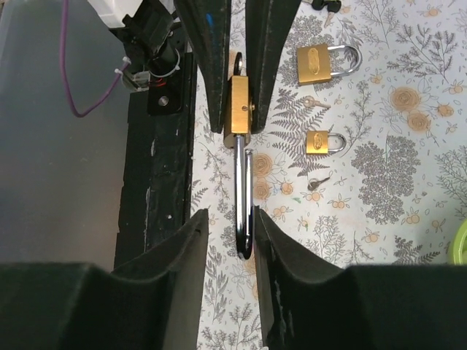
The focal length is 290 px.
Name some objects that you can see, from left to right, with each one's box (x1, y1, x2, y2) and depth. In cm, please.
1. small key: [304, 96, 331, 108]; 45.9 cm
2. small key: [308, 176, 331, 192]; 42.4 cm

